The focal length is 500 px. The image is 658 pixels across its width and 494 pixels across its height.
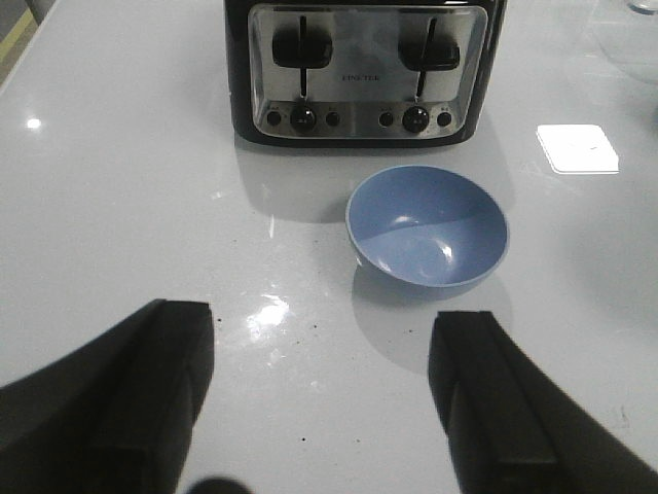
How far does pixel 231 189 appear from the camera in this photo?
50.9cm

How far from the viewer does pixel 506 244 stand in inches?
15.68

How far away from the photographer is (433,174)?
46.0cm

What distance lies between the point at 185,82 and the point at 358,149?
0.241 metres

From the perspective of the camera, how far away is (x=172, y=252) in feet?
1.491

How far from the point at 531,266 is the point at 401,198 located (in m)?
0.132

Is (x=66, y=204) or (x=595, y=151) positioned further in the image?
(x=595, y=151)

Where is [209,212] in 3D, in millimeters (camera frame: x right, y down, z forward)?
(-117, -11, 487)

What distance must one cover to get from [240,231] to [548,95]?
16.82 inches

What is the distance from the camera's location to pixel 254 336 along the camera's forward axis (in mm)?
403

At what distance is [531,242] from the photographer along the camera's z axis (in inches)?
18.82

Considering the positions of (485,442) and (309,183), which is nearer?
(485,442)

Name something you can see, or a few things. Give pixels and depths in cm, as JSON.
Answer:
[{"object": "blue bowl", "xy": [429, 225], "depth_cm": 47.4}]

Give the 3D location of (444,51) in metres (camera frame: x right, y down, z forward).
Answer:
(0.104, -0.155, 0.458)

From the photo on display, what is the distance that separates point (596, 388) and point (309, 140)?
33.9cm

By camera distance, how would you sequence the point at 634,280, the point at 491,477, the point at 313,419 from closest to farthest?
1. the point at 491,477
2. the point at 313,419
3. the point at 634,280

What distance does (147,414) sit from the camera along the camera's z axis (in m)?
0.080

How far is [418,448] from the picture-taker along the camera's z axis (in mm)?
352
